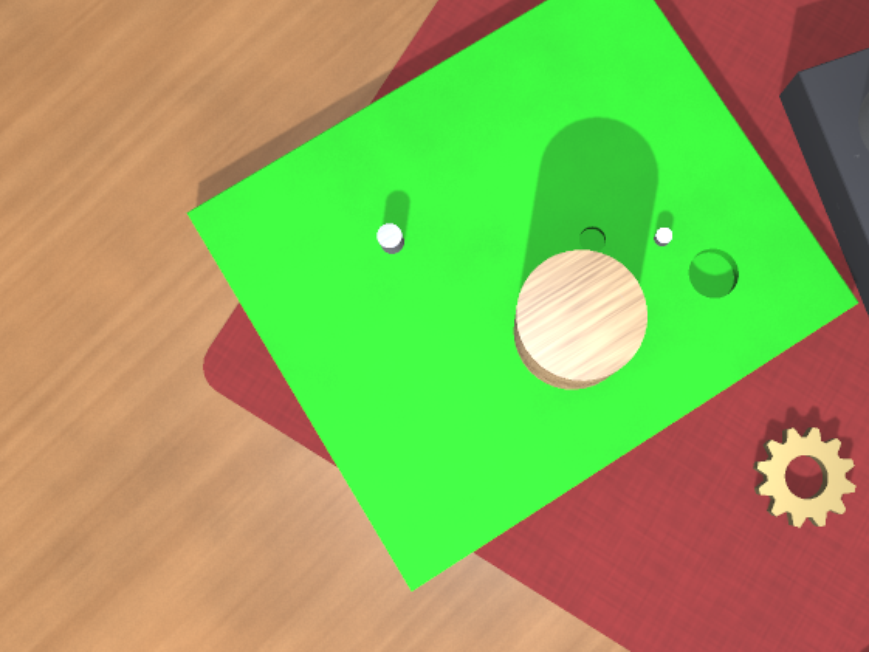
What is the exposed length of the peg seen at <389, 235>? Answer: Approx. 13 millimeters
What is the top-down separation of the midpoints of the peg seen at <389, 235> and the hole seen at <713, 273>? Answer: Approx. 118 millimeters
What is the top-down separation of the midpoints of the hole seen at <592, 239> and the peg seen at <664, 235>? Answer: Approx. 25 millimeters
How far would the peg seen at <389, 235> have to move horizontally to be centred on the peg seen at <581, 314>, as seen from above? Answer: Approx. 73 millimeters
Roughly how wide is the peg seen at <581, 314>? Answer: Approx. 42 millimeters
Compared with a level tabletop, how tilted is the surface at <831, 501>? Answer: Approx. 1°
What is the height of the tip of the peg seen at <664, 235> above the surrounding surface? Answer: Approx. 7 millimeters
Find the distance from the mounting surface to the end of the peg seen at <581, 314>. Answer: Approx. 51 millimeters
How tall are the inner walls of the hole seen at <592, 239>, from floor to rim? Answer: Approx. 5 millimeters
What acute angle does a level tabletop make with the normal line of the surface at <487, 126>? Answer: Approx. 90°
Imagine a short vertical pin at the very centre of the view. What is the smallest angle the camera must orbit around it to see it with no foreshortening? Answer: Approx. 83°
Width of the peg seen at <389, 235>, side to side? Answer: Approx. 9 millimeters
